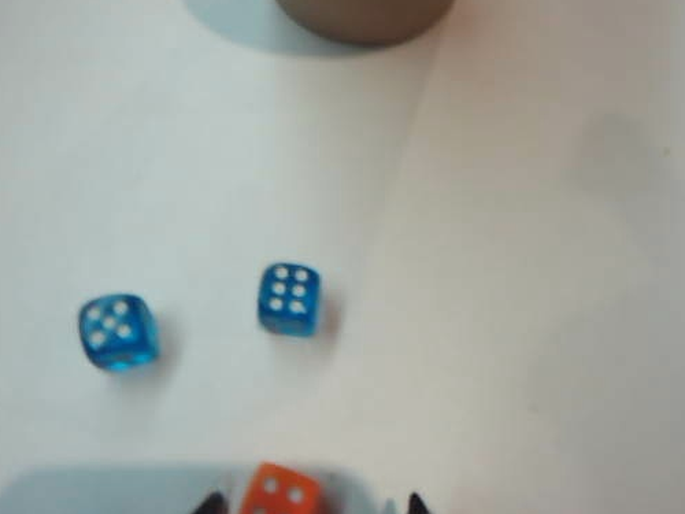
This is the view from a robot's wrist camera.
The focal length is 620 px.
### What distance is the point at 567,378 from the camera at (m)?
Its depth is about 0.130 meters.

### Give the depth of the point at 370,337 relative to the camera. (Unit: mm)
133 millimeters, roughly.

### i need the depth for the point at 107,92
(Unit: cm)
That's 15.8 centimeters.

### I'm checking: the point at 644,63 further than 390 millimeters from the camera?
No.

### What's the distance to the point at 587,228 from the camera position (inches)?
I'd say 5.7 inches.

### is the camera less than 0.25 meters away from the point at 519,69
Yes.

